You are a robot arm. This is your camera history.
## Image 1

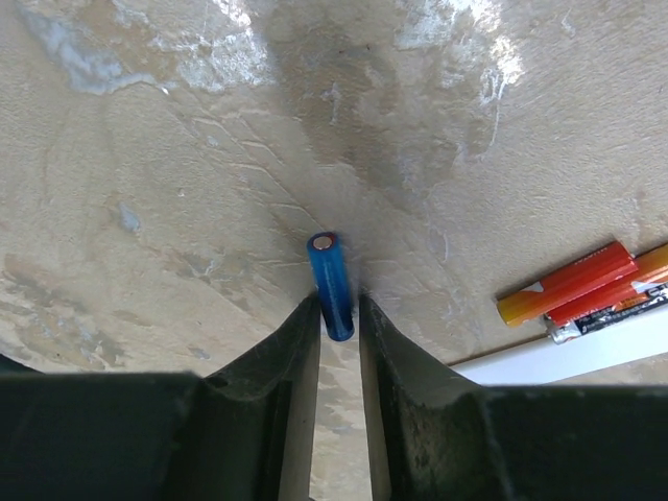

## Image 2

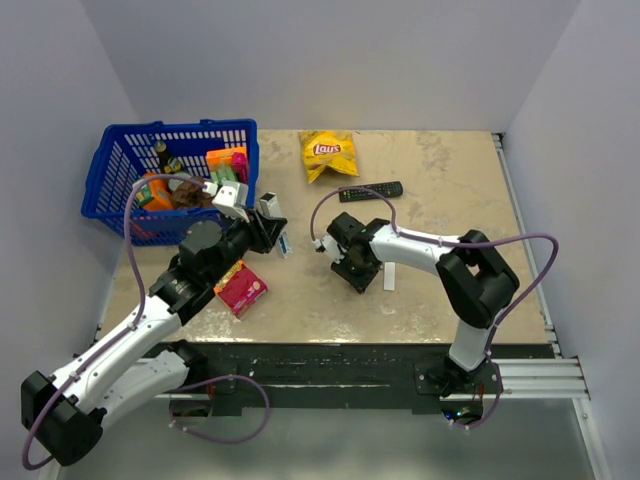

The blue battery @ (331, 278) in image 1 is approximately 1.1 centimetres in width.
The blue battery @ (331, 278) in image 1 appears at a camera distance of 13.0 centimetres.
